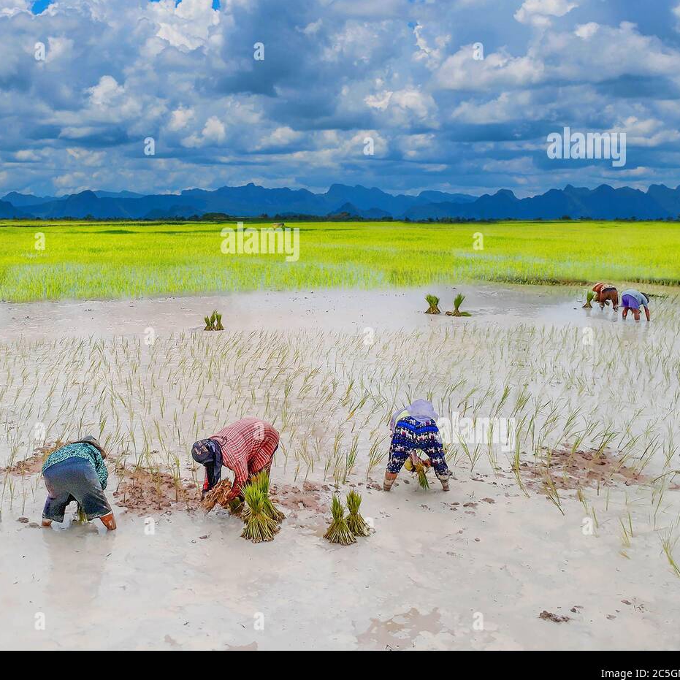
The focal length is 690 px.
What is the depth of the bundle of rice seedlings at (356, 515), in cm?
507.8
